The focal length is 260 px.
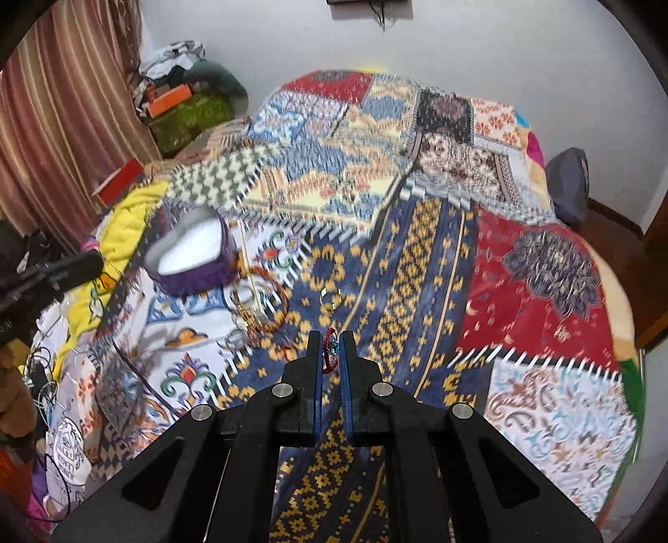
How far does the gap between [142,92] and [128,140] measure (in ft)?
1.218

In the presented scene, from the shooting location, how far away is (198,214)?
0.871 feet

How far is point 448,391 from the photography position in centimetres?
13.6

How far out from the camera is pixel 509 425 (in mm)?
95

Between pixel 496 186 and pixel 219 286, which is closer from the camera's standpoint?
pixel 219 286

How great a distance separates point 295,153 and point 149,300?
258mm

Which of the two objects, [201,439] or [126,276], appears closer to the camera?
[201,439]

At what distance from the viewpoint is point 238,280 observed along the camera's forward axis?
0.236 meters

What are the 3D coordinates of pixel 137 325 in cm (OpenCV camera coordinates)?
(-18.8, 4.9, 20.5)

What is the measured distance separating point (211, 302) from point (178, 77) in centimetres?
164.3

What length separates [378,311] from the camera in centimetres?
20.7

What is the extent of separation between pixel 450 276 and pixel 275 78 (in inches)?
65.57

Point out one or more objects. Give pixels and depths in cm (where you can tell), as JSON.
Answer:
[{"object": "patchwork bedspread", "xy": [418, 259], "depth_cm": 21.2}, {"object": "red cord bracelet", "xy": [326, 349]}]

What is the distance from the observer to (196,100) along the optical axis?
117.8 centimetres

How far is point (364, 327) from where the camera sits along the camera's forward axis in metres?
0.197

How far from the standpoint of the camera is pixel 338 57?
102.8cm

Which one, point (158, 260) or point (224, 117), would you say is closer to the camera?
point (158, 260)

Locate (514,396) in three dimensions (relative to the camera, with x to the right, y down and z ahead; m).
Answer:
(0.108, 0.068, 0.105)
